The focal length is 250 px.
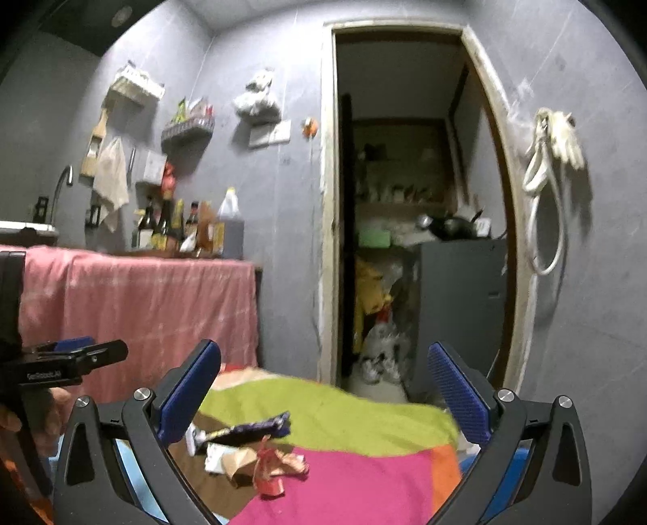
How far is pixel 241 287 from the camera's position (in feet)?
2.281

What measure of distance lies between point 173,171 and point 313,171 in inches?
27.33

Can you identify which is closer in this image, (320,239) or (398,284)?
(320,239)

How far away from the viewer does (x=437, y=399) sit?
935mm

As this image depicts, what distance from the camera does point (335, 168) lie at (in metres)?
0.812

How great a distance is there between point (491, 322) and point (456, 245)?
1.382ft

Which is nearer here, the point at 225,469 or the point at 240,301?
the point at 225,469

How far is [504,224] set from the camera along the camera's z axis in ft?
3.447

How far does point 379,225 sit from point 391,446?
73.83 inches

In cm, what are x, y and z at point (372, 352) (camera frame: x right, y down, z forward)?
(34.5, 55.6, 158.0)

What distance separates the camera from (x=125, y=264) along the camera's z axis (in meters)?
0.326

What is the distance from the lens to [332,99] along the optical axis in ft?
2.577

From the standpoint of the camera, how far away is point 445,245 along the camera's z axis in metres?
1.030

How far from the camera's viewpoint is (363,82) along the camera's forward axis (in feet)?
4.669

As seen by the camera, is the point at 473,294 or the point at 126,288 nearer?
the point at 126,288

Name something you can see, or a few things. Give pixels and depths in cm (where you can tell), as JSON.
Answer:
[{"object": "grey cabinet", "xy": [461, 307], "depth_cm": 101.6}, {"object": "blue bucket", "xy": [510, 469]}, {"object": "red wrapper", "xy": [269, 471], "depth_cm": 20.1}, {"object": "open doorway", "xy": [404, 202], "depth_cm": 193.5}]

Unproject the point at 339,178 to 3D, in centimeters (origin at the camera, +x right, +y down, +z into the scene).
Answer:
(6.8, -33.3, 86.5)

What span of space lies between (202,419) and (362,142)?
2.275 meters
